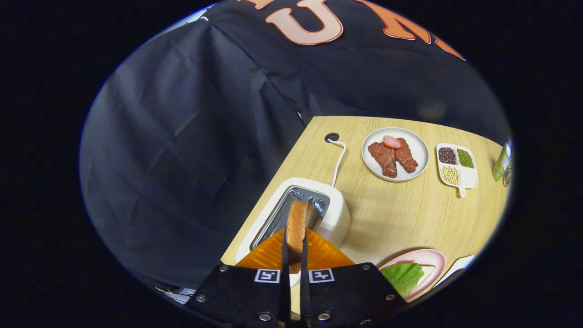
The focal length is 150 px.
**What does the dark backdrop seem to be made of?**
It seems to be made of fabric.

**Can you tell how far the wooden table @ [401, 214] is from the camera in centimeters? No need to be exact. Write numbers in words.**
twenty-seven centimetres

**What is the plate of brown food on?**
A light wooden table.

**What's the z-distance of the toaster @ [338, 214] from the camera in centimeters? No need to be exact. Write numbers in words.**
nineteen centimetres

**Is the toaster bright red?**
No, it's white.

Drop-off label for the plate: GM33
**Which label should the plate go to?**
GM33

